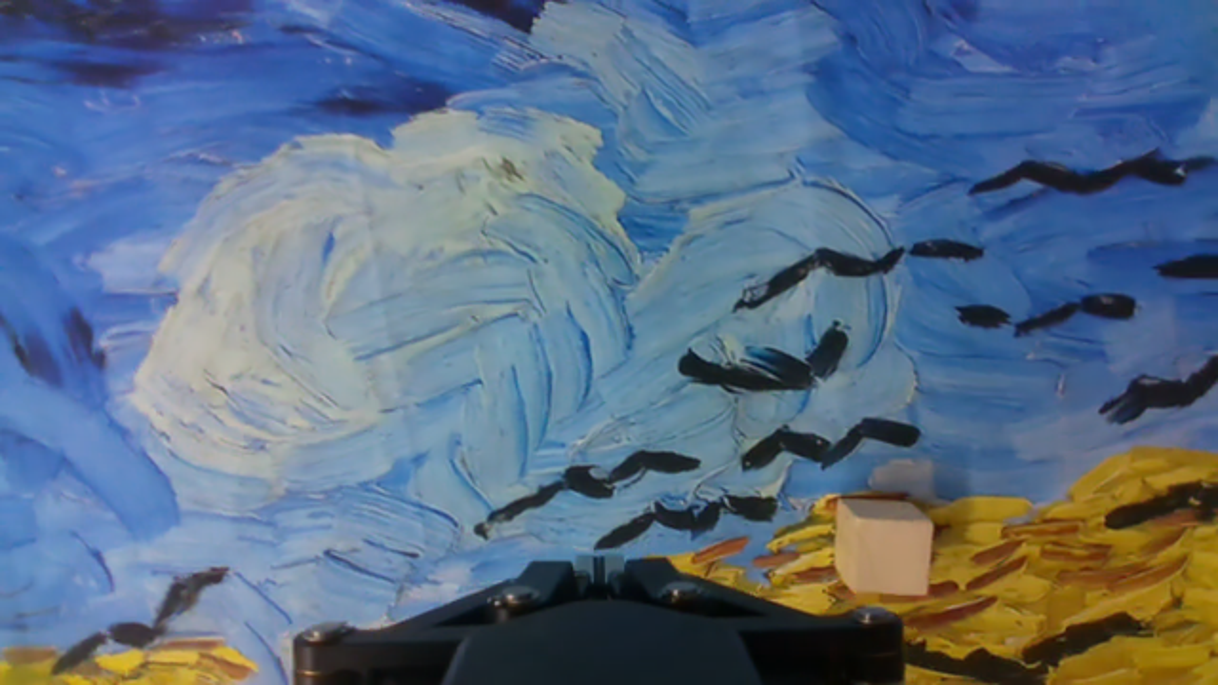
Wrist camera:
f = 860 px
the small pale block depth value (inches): 13.4
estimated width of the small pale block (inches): 1.4
